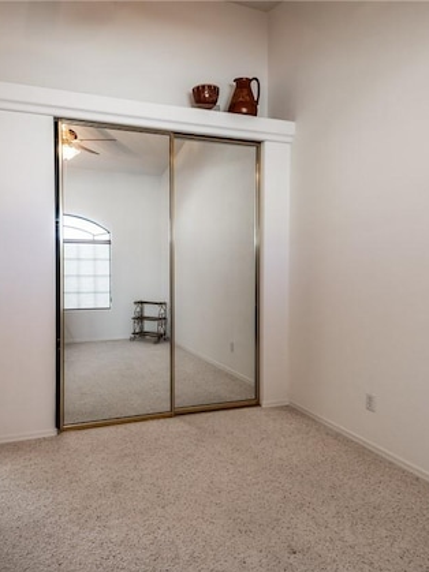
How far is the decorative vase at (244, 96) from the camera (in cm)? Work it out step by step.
Opposite edges: (244, 77), (244, 114)
Physical span ≈ 31.6 cm
Span in the image = 114 − 77 = 37 px
Focal length ≈ 420 px
Distance = focal length × physical span / span in the image = 420 × 31.6 / 37 = 358.7 cm
